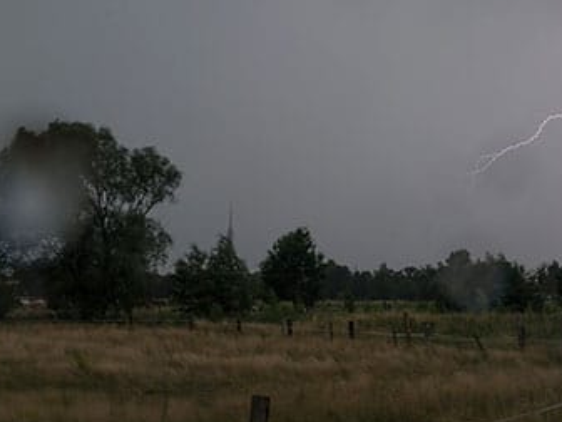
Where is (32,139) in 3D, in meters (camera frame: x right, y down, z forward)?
(-15.63, -4.47, 55.99)

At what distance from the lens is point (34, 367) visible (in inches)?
870

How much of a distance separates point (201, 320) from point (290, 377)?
34.3 m

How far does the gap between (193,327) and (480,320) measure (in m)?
14.5

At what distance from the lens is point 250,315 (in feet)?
192

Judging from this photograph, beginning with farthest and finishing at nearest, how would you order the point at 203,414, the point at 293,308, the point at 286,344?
the point at 293,308, the point at 286,344, the point at 203,414

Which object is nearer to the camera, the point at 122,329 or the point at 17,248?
the point at 122,329

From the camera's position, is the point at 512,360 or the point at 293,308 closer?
the point at 512,360

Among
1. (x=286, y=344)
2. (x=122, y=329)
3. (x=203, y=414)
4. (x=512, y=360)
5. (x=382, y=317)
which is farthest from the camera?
(x=382, y=317)

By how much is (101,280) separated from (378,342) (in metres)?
25.5

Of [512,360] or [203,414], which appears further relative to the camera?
[512,360]

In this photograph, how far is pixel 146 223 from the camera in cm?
5607

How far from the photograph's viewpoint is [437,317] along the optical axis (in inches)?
1972

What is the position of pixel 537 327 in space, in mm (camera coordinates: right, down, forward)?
(11559, 5245, 40739)

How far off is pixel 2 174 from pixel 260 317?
61.3ft

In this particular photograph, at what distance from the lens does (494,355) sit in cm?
2554

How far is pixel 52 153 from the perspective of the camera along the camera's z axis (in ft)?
181

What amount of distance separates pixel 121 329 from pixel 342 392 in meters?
27.8

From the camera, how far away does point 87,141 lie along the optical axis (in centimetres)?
5566

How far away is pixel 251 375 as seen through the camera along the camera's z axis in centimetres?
2014

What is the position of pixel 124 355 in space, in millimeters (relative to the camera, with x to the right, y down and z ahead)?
(-4374, 4046, 24892)

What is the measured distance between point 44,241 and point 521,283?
33355mm

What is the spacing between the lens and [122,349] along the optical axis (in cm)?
2725
